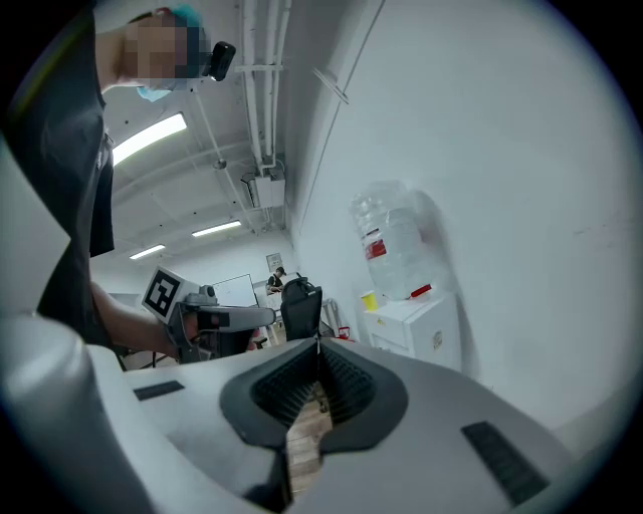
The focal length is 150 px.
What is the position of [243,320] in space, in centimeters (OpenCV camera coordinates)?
(-9.9, 7.4, 17.6)

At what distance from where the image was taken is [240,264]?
4.330m

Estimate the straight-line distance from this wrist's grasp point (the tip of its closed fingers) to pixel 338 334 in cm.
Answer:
220.4

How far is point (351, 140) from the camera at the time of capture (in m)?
0.830

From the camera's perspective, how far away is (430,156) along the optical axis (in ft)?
1.411

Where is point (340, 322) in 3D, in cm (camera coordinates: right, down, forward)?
(27.2, 84.5, 204.8)

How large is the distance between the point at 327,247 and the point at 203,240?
428.8 cm

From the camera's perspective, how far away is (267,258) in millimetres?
4604

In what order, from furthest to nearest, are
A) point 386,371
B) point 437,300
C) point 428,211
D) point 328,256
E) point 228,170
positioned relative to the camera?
1. point 228,170
2. point 328,256
3. point 428,211
4. point 437,300
5. point 386,371

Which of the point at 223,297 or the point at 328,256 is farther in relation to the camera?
the point at 223,297

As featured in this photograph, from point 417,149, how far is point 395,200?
26.0 cm

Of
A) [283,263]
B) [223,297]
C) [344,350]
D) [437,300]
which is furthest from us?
[283,263]

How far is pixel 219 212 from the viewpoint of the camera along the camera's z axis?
3.323 meters

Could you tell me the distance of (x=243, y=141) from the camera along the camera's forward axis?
1884 millimetres

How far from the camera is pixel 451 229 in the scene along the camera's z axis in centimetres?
45.2

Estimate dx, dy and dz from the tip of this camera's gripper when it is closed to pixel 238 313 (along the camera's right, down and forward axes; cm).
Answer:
(-9.8, 1.2, 6.9)

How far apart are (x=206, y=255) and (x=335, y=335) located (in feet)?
14.689

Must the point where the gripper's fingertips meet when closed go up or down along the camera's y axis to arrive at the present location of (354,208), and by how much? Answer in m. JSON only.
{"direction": "up", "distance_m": 0.292}

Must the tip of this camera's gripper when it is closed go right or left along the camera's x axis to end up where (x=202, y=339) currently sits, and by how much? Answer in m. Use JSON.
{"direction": "left", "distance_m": 0.164}

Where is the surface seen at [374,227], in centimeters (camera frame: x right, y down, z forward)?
(20.1, -13.4, 54.3)

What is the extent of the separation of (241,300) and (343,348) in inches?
176.18

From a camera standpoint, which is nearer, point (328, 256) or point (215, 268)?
point (328, 256)

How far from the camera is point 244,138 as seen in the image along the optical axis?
1897 mm

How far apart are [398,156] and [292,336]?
123.8cm

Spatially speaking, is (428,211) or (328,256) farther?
(328,256)

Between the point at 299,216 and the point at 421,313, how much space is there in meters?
2.727

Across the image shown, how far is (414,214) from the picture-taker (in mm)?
520
